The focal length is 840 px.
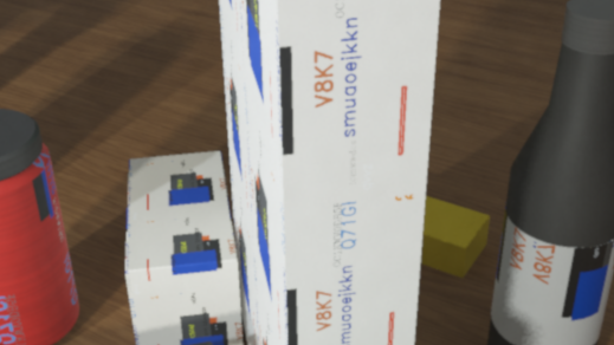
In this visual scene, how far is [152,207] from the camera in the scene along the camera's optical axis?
1.753 ft

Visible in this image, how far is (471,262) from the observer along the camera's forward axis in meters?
0.598

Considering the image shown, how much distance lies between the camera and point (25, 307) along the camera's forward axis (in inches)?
19.78

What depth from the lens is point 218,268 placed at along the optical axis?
1.608 feet

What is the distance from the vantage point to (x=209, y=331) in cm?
51.5

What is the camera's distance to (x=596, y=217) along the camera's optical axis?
421 mm

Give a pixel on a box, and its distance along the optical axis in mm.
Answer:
(181,254), 493 mm

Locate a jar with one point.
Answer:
(0, 230)

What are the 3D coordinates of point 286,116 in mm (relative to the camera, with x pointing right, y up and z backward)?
(-6, 18, -267)

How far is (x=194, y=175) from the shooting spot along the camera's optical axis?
566 mm

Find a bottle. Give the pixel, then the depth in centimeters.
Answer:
[563,217], 42.3 centimeters

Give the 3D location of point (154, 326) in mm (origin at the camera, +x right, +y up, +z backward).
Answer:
(-92, -93, -506)

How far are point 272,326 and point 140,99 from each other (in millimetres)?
495

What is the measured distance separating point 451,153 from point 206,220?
0.282m

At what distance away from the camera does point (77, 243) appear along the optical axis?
2.050 feet
